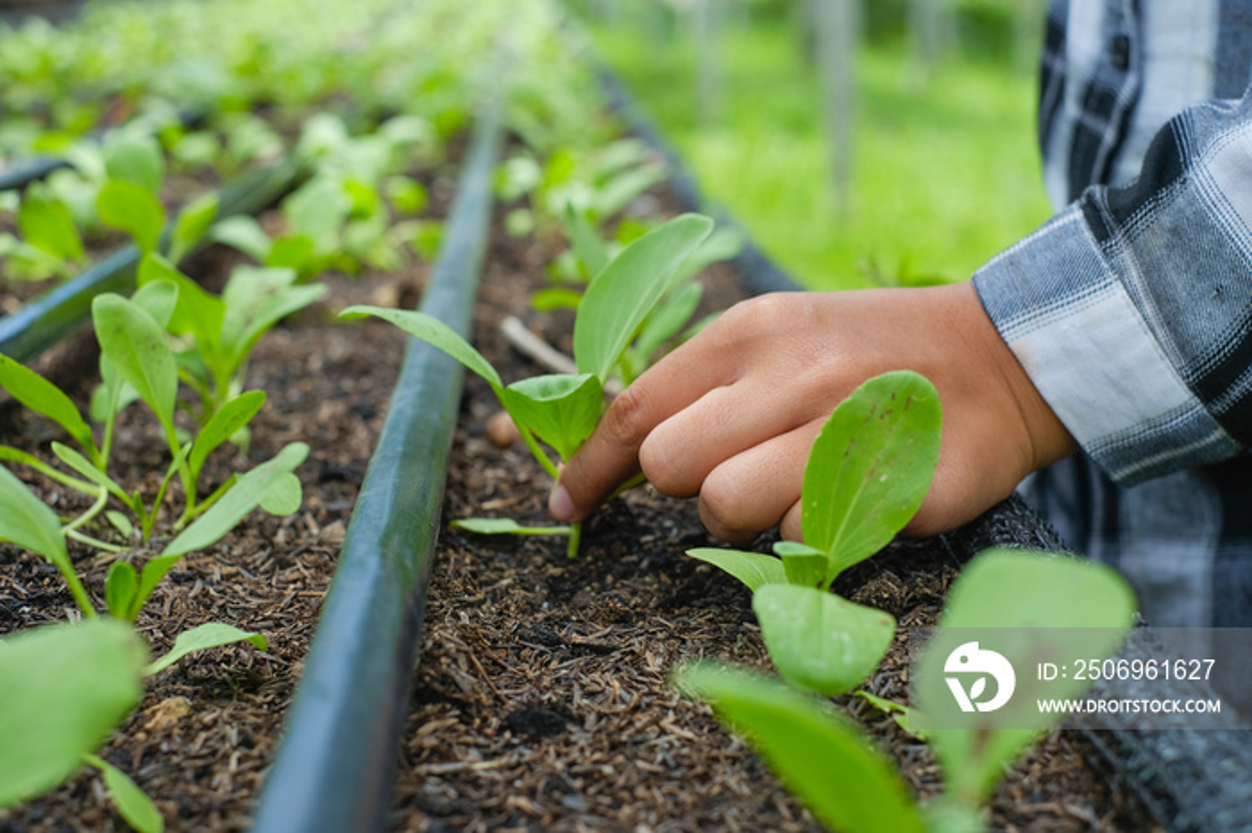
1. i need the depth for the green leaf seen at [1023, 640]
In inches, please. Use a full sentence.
Seen from the camera, the green leaf seen at [1023, 640] lies at a depth of 12.7 inches.
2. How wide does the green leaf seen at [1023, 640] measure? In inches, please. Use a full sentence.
Measured across, the green leaf seen at [1023, 640] comes to 1.4 inches.
